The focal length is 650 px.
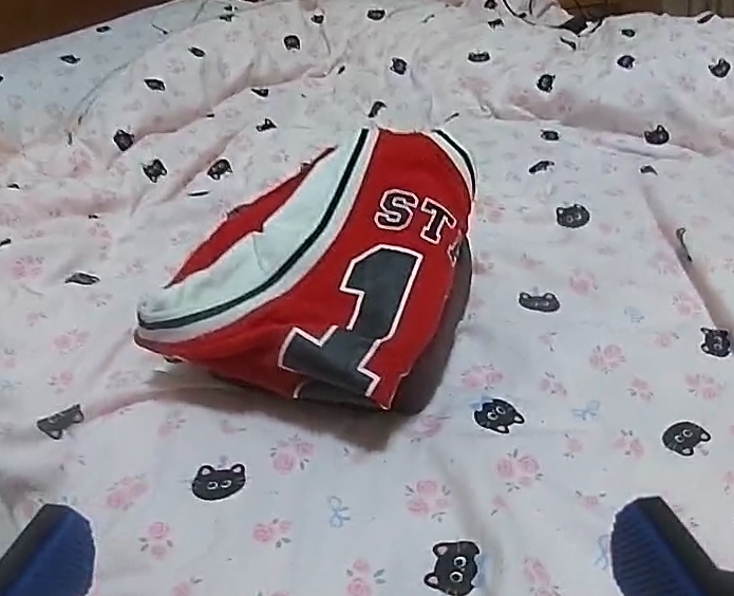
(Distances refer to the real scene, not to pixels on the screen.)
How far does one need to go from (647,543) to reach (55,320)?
0.48 meters

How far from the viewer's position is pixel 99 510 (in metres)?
0.35

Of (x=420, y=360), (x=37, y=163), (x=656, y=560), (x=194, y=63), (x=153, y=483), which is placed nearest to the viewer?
(x=656, y=560)

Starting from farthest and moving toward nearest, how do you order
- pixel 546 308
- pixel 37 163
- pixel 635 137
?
pixel 635 137, pixel 37 163, pixel 546 308

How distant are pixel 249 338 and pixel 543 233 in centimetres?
31.1

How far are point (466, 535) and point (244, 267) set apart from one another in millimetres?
214

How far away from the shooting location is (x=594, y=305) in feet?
1.57

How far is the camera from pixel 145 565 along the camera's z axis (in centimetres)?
31.4

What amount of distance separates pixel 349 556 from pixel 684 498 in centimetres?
18.6

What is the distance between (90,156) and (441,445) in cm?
56.5

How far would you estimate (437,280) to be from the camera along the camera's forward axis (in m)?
0.41

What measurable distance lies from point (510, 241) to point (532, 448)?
249 mm

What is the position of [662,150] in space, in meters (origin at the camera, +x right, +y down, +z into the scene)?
(0.366, -0.184, 0.734)

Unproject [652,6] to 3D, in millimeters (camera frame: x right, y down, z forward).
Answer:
(970, -995, 1908)

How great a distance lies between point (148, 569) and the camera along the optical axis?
0.31 m

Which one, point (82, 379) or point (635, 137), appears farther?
point (635, 137)

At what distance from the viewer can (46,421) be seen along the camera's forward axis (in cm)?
39.7

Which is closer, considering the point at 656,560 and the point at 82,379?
the point at 656,560

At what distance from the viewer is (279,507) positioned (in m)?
0.34

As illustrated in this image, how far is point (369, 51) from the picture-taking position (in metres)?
0.99

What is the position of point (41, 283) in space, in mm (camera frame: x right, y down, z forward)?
(-284, -14, 520)

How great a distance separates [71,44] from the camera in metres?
0.94

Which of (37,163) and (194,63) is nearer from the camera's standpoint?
(37,163)
